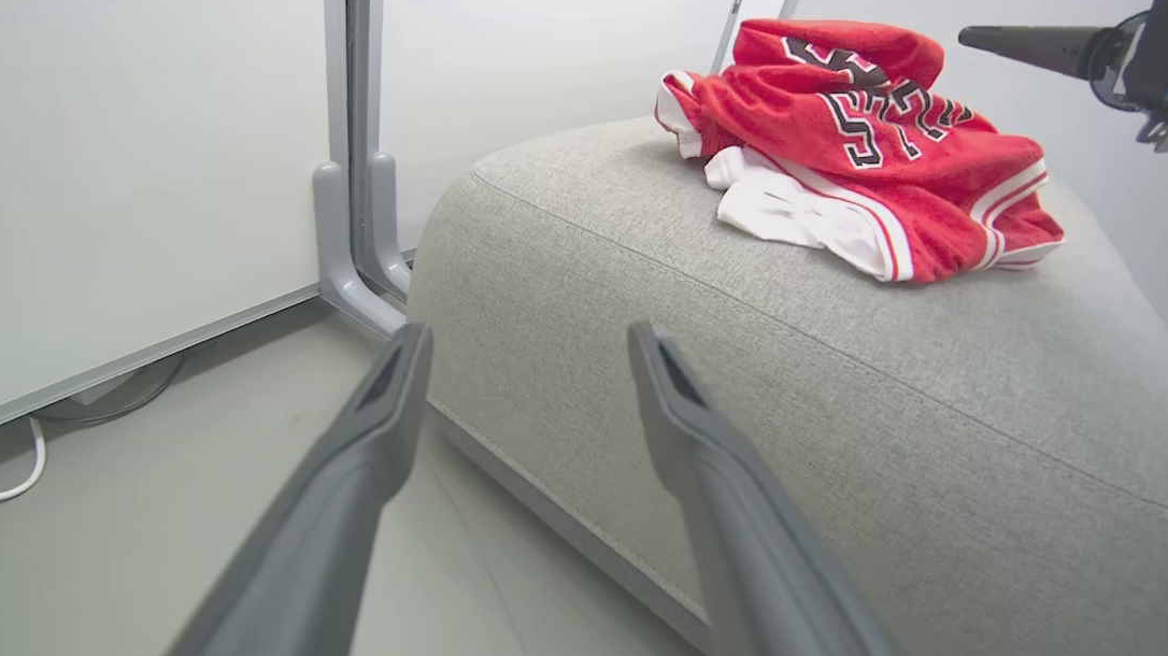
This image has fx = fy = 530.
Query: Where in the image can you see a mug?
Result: not in frame
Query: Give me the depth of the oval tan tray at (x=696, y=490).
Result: not in this picture
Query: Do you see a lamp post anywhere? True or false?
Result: false
